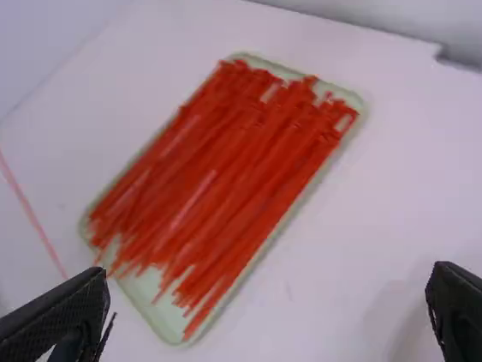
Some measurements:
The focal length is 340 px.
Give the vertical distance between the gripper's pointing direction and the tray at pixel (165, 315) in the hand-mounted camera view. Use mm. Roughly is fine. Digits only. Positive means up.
-251
